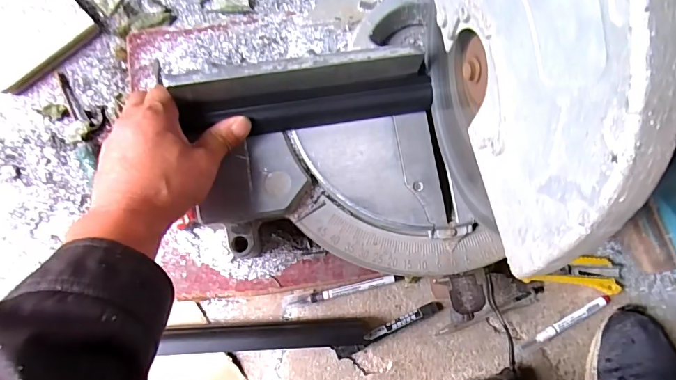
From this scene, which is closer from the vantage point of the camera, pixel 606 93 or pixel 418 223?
pixel 606 93

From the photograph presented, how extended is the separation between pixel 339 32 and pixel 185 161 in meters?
0.20

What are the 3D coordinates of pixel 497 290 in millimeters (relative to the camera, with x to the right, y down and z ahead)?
(192, 121, 497)

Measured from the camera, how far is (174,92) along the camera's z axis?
0.35m

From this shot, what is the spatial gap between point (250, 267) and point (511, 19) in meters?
0.34

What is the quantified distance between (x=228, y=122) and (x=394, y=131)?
0.521 feet

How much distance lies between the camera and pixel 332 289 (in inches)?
18.98

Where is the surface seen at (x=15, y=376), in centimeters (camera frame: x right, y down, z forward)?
(-14.5, 8.4, 18.6)

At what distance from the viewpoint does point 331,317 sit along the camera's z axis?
0.48 meters

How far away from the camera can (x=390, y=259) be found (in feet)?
1.35

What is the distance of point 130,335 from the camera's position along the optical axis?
23.3cm

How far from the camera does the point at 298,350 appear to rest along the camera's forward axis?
0.47m

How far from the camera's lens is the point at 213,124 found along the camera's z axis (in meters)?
0.38

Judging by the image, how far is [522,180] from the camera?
0.790 feet

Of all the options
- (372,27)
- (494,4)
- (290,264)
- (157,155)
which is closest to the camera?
(494,4)

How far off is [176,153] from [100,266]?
10.8cm

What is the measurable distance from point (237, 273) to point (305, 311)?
0.09m

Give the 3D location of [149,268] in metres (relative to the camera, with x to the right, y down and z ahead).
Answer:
(-0.122, 0.051, 0.269)

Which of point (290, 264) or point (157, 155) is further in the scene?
point (290, 264)

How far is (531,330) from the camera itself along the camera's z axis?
50.1 cm

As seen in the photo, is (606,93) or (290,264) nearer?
(606,93)

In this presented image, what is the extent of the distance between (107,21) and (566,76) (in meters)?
0.51

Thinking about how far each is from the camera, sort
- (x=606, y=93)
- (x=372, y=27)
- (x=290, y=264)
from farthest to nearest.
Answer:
(x=290, y=264) > (x=372, y=27) > (x=606, y=93)
